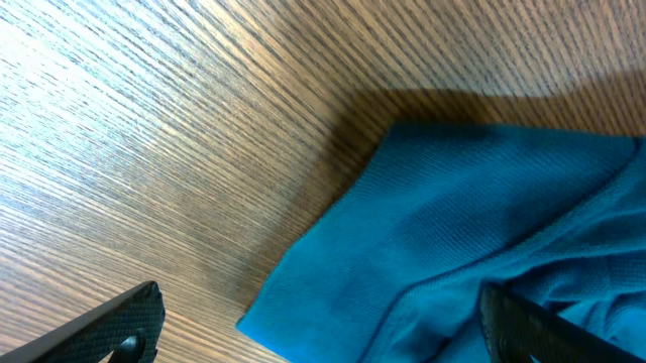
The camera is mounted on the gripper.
Sideways move to line up with the blue cloth @ (x=501, y=203), please.
A. 0.064 m right
B. 0.064 m left
Answer: A.
How far should the end effector advance along its axis to be level with the blue cloth @ (x=501, y=203)?
A. 0.067 m
B. 0.031 m
C. 0.007 m
D. 0.015 m
Answer: B.
